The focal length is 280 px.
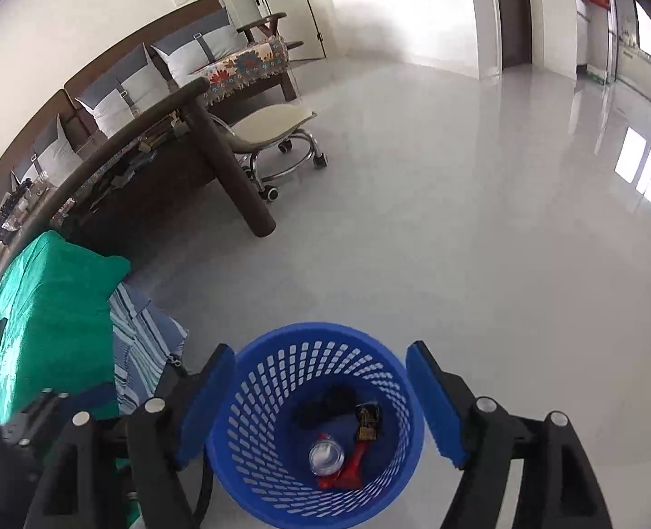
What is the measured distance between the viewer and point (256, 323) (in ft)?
2.10

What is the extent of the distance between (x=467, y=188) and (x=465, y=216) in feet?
0.43

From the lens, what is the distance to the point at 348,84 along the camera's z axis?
1522 millimetres

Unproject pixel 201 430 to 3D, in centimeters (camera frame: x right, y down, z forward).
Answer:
(-4.0, 5.4, 7.3)

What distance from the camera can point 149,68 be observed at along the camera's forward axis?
124.3 cm

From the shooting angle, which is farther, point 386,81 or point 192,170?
point 386,81

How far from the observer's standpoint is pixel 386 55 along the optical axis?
1779mm

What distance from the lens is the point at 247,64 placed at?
3.989 ft

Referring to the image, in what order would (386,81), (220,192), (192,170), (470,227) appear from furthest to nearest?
1. (386,81)
2. (220,192)
3. (192,170)
4. (470,227)

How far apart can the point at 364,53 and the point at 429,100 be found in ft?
4.17

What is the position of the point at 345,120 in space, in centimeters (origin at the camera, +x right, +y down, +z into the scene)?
(9.6, -67.4, 117.7)

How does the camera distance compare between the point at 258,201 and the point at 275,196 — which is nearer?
the point at 258,201

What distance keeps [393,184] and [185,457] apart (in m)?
0.87

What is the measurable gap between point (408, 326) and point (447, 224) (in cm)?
31.4

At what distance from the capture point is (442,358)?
501 mm

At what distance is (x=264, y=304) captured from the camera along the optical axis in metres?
0.67

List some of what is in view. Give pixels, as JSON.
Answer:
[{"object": "green counter", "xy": [52, 297]}, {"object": "gold wrapper", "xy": [366, 419]}, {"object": "crushed red can", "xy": [335, 465]}]

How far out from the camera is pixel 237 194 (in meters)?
0.70
